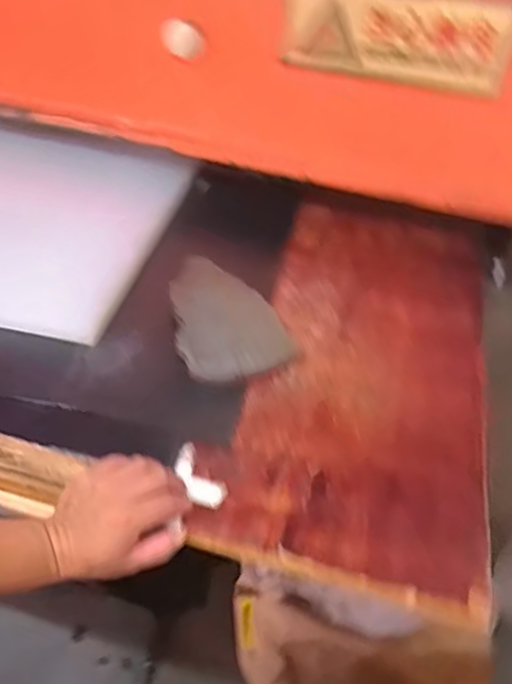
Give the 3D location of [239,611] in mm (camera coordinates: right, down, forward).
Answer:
(-33, 544, 1327)

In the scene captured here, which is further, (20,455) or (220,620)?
(220,620)

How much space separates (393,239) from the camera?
0.95m

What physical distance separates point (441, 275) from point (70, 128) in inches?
24.36

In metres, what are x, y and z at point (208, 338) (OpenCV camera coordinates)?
(-0.050, -0.003, 0.686)

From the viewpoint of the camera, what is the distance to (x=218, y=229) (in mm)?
1099

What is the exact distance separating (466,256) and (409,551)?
20.03 inches

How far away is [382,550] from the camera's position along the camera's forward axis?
1.799 feet

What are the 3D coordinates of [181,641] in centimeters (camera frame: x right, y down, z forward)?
(-17.9, 71.8, 157.3)

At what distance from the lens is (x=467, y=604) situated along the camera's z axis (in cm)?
52.7

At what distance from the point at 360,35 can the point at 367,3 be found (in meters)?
0.03

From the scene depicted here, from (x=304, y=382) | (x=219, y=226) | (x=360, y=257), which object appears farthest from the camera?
(x=219, y=226)

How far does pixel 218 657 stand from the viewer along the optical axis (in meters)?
1.57

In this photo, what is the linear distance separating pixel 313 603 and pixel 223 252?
0.65 metres

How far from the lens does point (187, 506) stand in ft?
1.83

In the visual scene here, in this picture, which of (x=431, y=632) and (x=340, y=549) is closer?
(x=340, y=549)

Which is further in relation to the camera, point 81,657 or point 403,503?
point 81,657

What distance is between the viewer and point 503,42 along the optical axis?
2.519 feet

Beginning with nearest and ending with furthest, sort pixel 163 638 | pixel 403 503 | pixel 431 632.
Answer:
1. pixel 403 503
2. pixel 431 632
3. pixel 163 638

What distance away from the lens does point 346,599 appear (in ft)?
3.65

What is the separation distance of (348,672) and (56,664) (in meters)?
0.56

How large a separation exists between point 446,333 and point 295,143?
391 mm

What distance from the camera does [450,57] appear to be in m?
0.79
